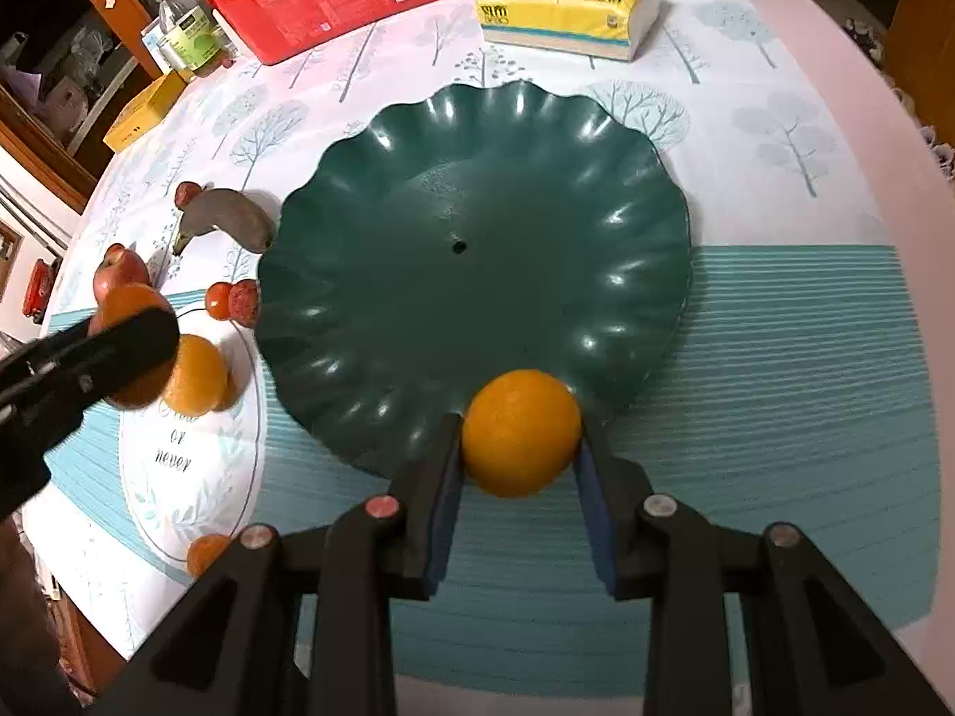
which way does the dark green plate near (480, 236) need to move to get to the small brown round fruit near (244, 302)? left or right?

left

On the screen, which way vertically is the yellow citrus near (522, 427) from the dark green plate near (480, 236)? Up or down?

down

With the gripper camera view in mind, would the yellow citrus be narrower than 8 centimeters? True or false?

true

Seen in the photo, is the yellow citrus positioned left or right of the small brown round fruit near (244, 302)?

right

depth check: moving the yellow citrus to the dark green plate near (480, 236), does it go closer to the camera or farther from it?

farther

If the robot picked up the small brown round fruit near (244, 302) and carried it to the yellow citrus, would that object end up farther from the camera or closer to it than where it started?

closer

Direction in the image for moving the yellow citrus to the small brown round fruit near (244, 302)? Answer up or down.

up

